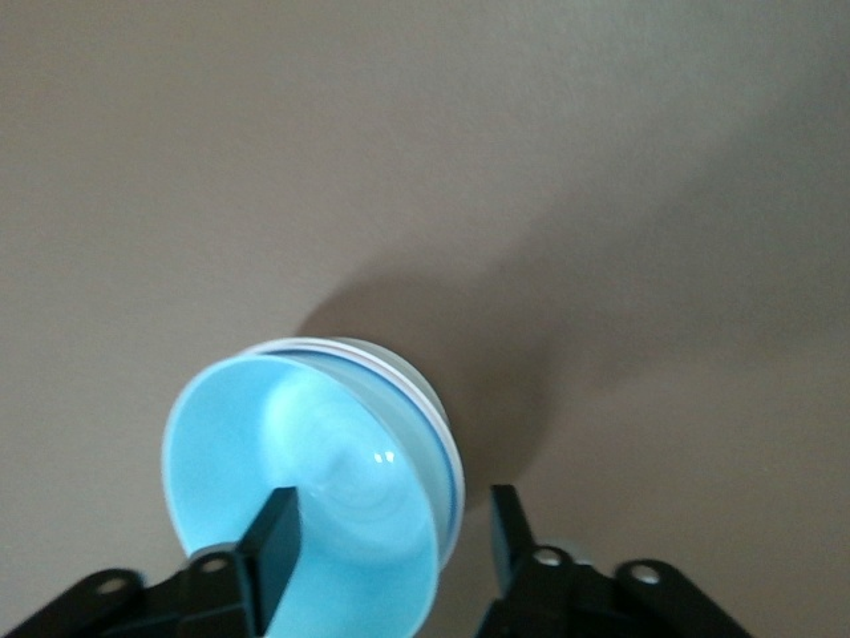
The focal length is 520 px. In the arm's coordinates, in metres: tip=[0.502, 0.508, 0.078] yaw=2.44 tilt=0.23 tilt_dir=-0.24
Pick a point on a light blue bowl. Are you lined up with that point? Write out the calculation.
Light blue bowl: at (308, 419)
Where the gripper would land: (435, 418)
Gap right in the picture ≈ -0.053 m
Gap up in the picture ≈ 0.004 m
Picture right, in the arm's axes = (cos(yaw), sin(yaw)) = (cos(2.44), sin(2.44)) = (-0.764, 0.645)
Picture up, in the arm's axes = (-sin(yaw), cos(yaw)) = (-0.645, -0.764)
Move = gap right · picture right + gap up · picture up = -0.053 · (-0.764, 0.645) + 0.004 · (-0.645, -0.764) = (0.038, -0.037) m
Goal = tip + move = (0.502, 0.508) + (0.038, -0.037) = (0.540, 0.471) m
Distance to move = √(0.038² + (-0.037)²) = 0.053 m
Lined up (within 0.02 m)? 0.053 ≥ 0.02, so no
